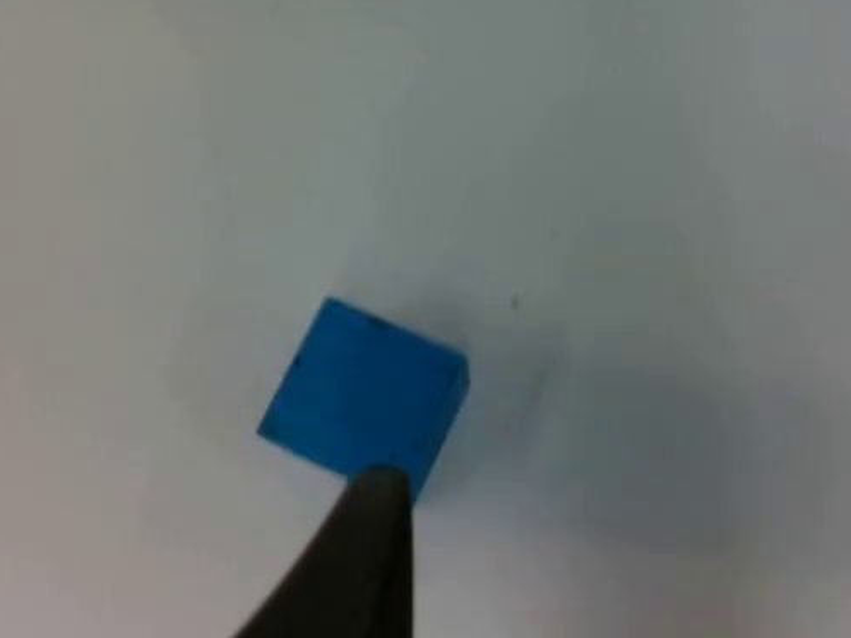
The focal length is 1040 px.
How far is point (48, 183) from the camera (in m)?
0.409
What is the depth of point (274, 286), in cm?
38.9
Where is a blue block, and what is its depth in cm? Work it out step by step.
Location: (372, 394)
Edge pixels: (335, 469), (400, 328)
Apparent size = √((400 - 335)² + (469 - 328)²) = 155 px
True size ≈ 4.8 cm
Depth = focal length · true size / apparent size = 1040 · 4.8 / 155 = 32.2 cm
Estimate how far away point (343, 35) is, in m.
0.423
